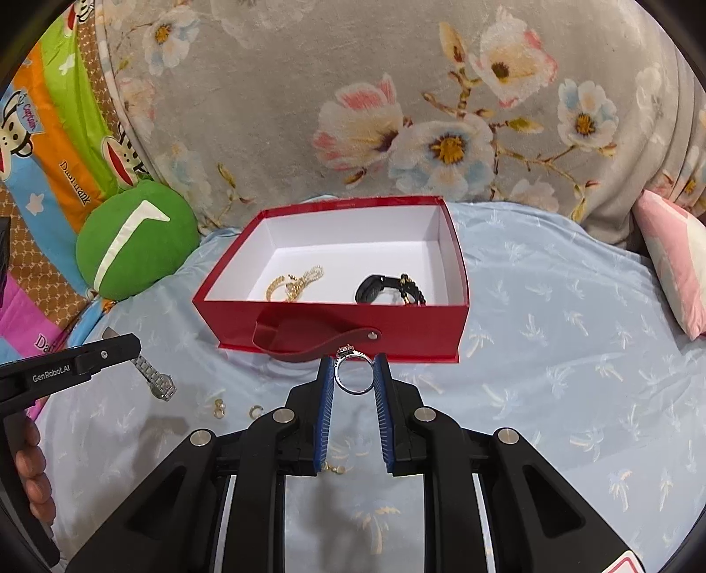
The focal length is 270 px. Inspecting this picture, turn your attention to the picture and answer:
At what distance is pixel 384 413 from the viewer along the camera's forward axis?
3.26 inches

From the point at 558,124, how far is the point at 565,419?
0.504 m

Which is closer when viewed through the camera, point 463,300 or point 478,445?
point 478,445

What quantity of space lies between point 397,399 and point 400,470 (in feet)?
0.086

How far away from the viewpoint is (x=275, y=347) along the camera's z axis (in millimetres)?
306

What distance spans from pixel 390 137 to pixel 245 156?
0.987 ft

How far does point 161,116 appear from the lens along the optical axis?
401 mm

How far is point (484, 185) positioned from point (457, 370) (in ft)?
1.358

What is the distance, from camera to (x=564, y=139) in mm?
350

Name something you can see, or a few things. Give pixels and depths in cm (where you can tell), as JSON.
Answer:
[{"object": "black watch", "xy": [391, 289], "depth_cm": 39.6}, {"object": "silver ring", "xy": [353, 375]}, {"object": "pink pillow", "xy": [675, 260]}, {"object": "sheet", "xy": [552, 375], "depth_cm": 25.6}]

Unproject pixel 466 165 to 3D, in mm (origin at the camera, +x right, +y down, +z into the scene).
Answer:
(219, -256, 463)

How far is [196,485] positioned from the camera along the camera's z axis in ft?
0.151

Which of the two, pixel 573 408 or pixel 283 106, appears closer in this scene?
pixel 573 408

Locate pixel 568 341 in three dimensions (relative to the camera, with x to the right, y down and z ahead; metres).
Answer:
(0.290, 0.061, 0.285)

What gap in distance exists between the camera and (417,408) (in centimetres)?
8.1

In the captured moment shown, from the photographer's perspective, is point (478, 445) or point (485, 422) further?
point (485, 422)

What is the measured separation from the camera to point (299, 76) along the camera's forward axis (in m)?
0.354

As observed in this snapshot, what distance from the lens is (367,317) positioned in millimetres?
267
